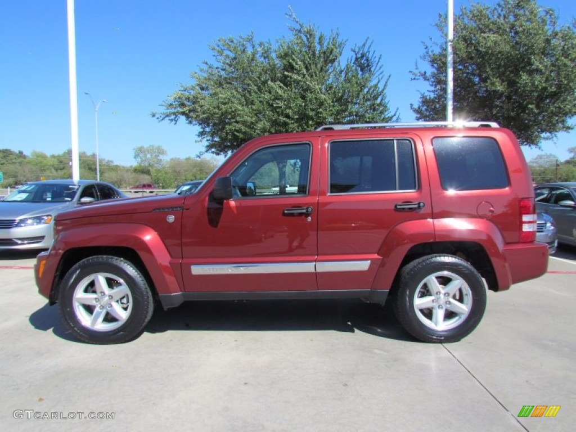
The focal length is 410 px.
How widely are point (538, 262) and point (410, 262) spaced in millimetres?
1199

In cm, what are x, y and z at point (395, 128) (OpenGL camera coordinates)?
(108, 88, -406)

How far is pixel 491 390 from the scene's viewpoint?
3.05 meters

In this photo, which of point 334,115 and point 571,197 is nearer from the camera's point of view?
point 571,197

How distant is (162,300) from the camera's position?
385cm

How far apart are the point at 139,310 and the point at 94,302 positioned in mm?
450

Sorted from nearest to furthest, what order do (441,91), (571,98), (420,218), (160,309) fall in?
(420,218) → (160,309) → (571,98) → (441,91)

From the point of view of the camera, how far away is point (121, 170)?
69.8m

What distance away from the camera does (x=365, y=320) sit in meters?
4.55

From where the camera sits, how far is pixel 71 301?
3873mm

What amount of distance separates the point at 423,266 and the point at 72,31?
50.7 feet

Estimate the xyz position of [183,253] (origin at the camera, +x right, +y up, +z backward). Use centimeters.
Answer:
(-99, -35, -383)

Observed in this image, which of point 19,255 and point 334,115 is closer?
point 19,255

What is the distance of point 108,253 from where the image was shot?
13.2 ft

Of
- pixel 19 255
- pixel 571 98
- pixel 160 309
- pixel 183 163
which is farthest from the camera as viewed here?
pixel 183 163

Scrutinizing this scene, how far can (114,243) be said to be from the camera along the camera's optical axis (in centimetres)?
379

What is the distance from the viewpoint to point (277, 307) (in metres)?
5.04

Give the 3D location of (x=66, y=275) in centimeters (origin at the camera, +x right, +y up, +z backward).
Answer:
(-213, -58, -390)

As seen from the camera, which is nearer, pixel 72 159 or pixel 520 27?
pixel 520 27

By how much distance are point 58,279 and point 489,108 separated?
13.2 m

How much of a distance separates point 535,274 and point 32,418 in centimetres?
434

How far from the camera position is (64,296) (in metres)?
3.87

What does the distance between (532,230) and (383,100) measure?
10561 mm
